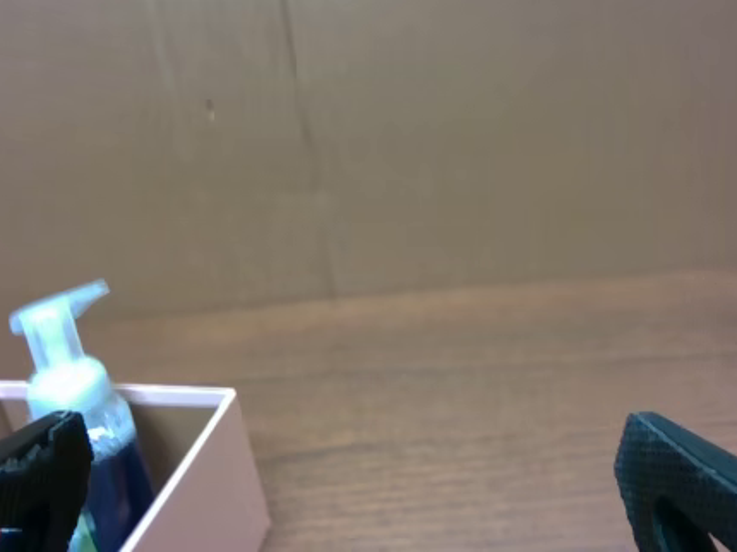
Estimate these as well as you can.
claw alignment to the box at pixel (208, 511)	7.2 cm to the left and 17.4 cm down
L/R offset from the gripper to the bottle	15.1 cm to the left
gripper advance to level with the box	12.9 cm
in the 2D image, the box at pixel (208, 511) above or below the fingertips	below
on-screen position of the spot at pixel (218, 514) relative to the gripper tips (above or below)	below
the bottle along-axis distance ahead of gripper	16.9 cm
